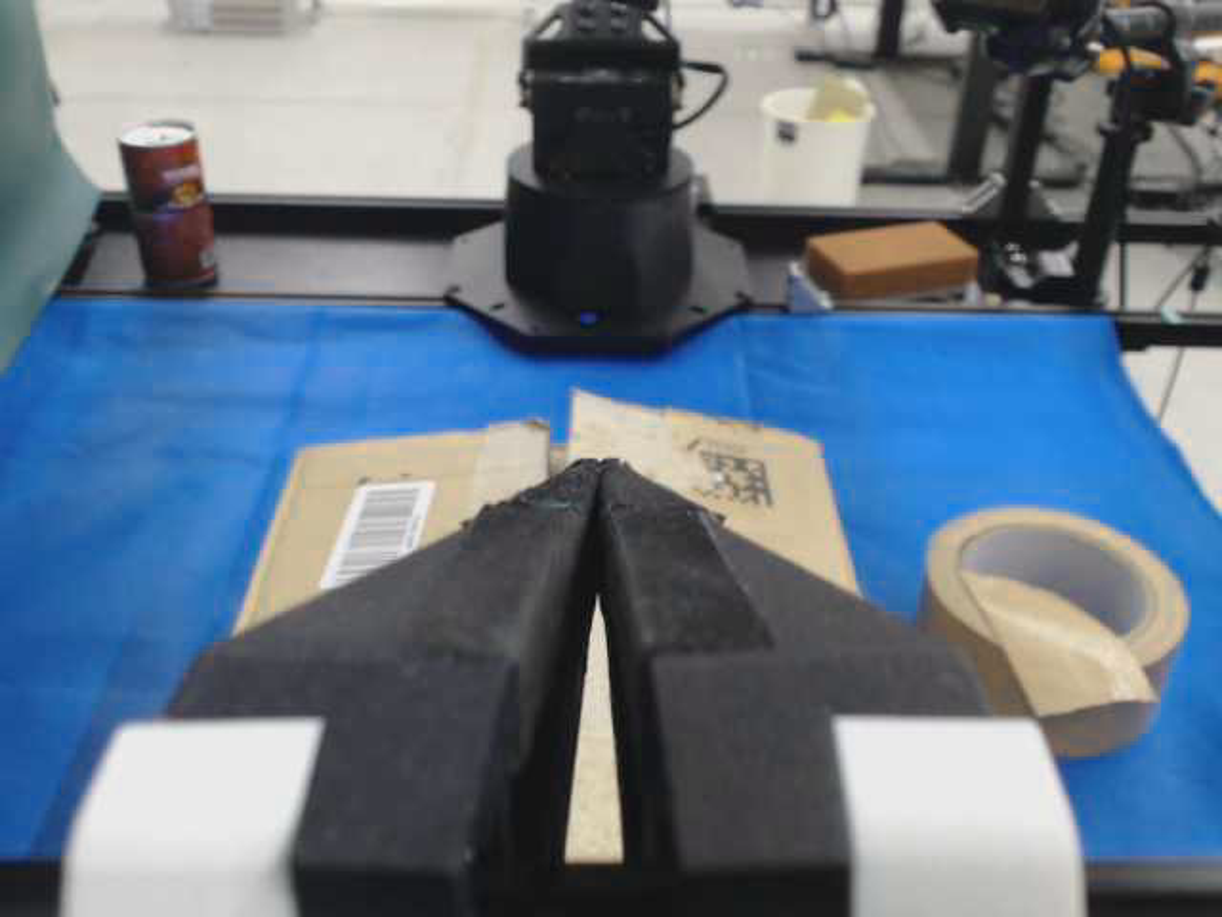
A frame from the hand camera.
Grasp planning: width of the can?
a) 5.2cm
b) 11.0cm
c) 48.6cm
d) 23.1cm
a
What's the spatial distance between the can seen at [174, 201] and the brown block seen at [890, 258]?
a) 75.3cm
b) 48.9cm
b
Could you check which is nearer to the camera, the tape roll or the brown block?
a) the brown block
b) the tape roll
b
